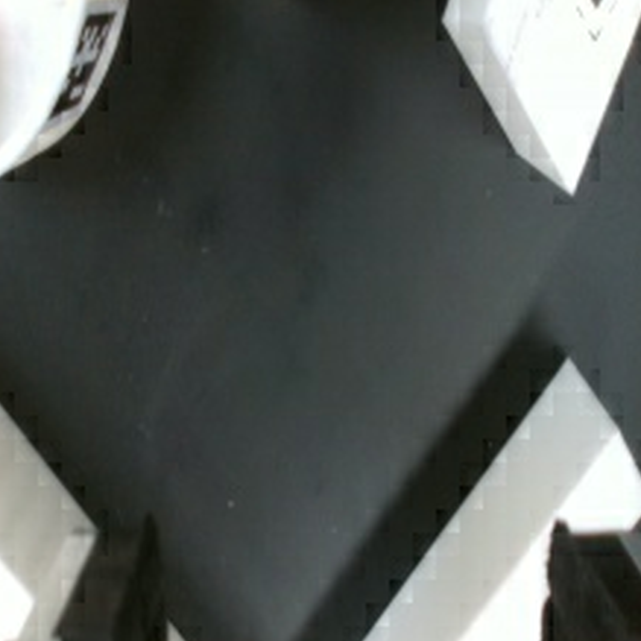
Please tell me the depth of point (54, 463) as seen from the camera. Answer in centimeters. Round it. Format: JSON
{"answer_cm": 17}
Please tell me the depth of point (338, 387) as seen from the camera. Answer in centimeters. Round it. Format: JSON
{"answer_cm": 17}
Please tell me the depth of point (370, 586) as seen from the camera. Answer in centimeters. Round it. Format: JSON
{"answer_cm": 19}
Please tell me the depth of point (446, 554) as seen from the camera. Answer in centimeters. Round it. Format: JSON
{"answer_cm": 17}
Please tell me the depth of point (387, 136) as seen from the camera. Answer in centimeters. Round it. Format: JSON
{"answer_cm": 15}
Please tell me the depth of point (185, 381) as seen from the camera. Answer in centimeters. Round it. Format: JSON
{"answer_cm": 17}
